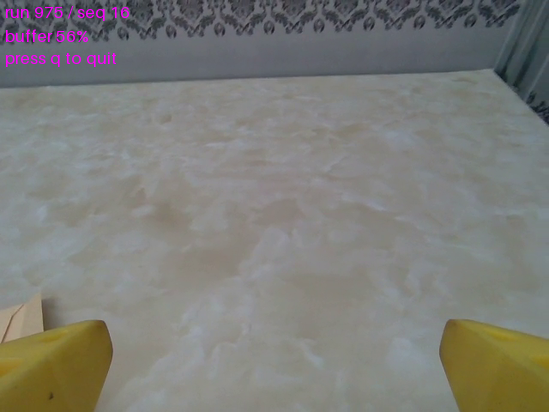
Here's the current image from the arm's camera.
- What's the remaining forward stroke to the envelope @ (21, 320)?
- about 8.1 cm
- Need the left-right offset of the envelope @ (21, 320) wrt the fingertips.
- left by 15.0 cm
